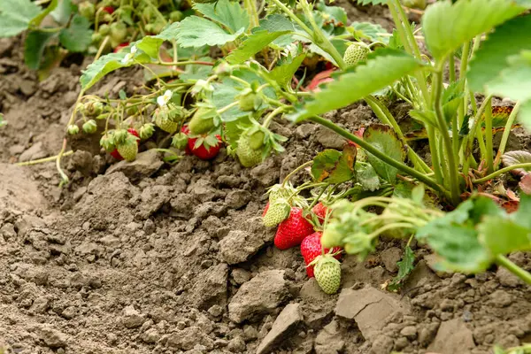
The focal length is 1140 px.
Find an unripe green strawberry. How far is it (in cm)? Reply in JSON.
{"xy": [327, 273], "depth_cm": 86.3}
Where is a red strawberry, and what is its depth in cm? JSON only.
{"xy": [314, 250], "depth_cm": 88.7}
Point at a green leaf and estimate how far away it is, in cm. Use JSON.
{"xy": [361, 82], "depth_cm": 71.7}
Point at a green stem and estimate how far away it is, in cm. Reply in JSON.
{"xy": [379, 153], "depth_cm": 83.1}
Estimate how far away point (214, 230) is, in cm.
97.6
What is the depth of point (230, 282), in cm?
92.5
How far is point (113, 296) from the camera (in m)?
0.936
